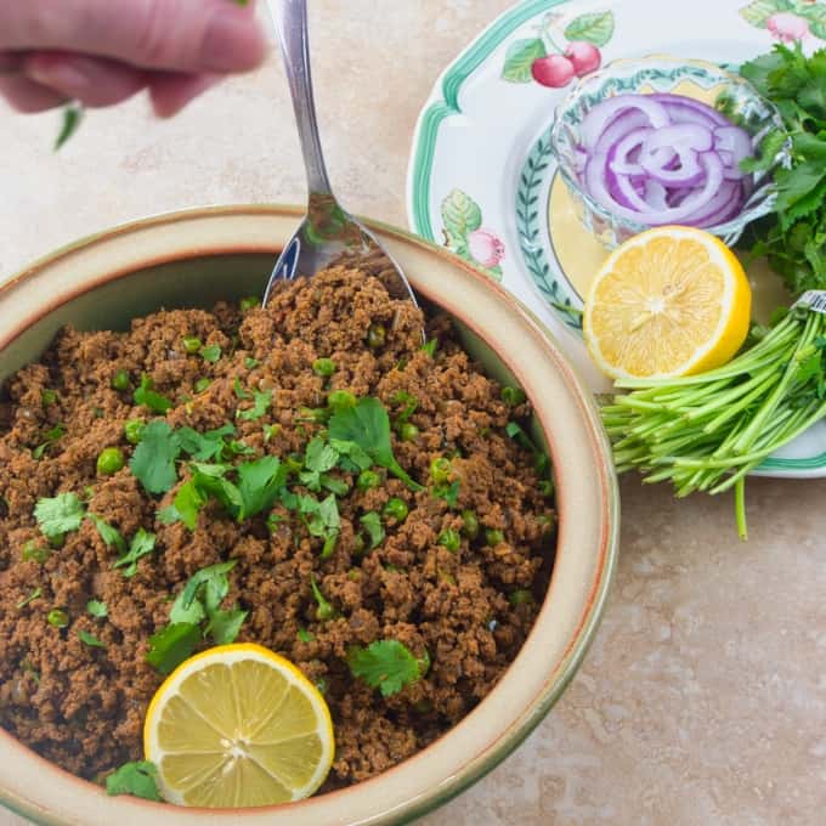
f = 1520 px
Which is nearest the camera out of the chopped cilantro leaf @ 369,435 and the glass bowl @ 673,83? the chopped cilantro leaf
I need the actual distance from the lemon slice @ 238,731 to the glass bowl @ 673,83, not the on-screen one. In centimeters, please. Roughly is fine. 36 cm
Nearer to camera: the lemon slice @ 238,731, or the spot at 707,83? the lemon slice @ 238,731
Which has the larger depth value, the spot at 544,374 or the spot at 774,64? the spot at 774,64
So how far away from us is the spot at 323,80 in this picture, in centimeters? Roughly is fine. 73 cm
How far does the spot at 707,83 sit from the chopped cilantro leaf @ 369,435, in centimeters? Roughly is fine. 27 cm
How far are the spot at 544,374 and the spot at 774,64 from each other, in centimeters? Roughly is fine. 22 cm
